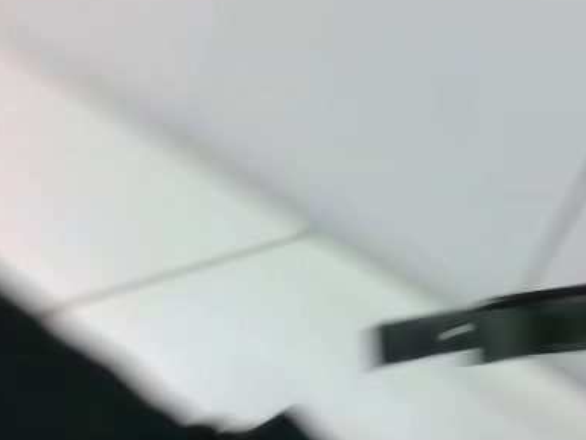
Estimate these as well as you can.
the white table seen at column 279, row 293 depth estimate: 0.764 meters
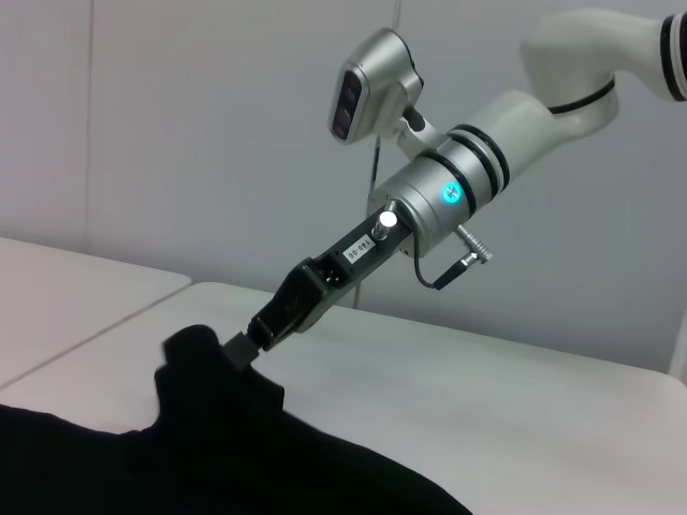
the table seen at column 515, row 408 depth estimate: 0.592 meters
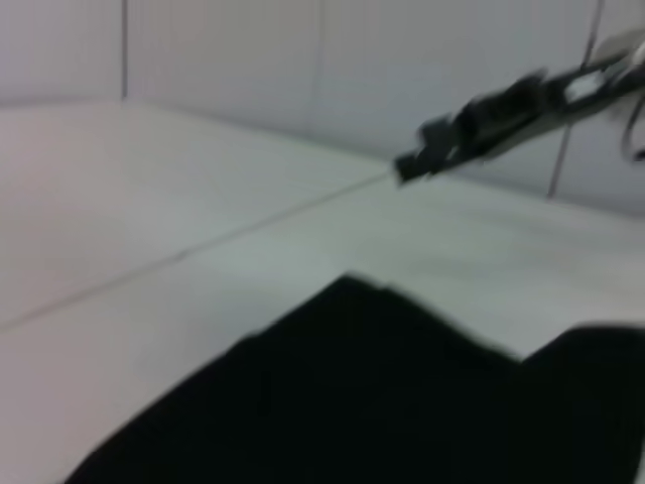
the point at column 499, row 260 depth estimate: 0.588 meters
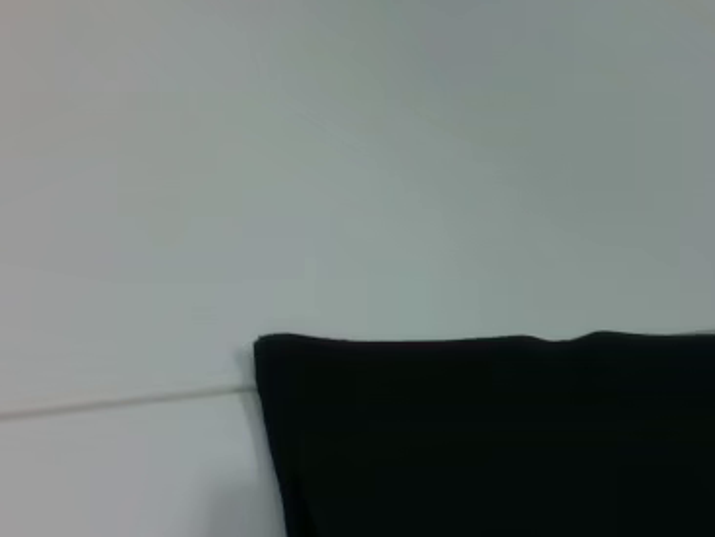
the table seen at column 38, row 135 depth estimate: 0.452 meters
